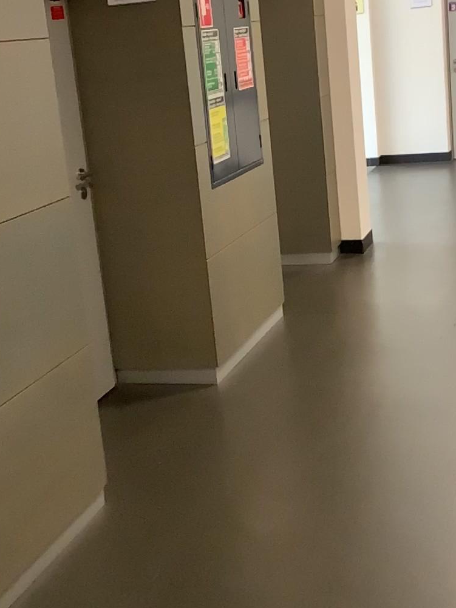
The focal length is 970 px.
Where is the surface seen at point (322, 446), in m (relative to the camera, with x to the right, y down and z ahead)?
(0.35, 0.53, 3.68)

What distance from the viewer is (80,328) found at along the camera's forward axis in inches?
129

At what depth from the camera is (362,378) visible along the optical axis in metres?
4.29

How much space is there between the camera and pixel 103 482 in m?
3.50

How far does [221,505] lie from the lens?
10.9ft

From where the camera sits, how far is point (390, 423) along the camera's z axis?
3.81 metres

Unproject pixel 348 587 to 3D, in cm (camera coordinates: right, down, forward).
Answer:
(34, 79, 278)

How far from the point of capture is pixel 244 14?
15.8ft

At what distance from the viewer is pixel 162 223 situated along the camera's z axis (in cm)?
423

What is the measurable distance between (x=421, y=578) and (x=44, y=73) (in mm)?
1881

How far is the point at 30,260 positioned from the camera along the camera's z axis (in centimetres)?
296

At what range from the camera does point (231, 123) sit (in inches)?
183

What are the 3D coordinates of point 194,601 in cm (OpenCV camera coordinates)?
(-9, 83, 279)
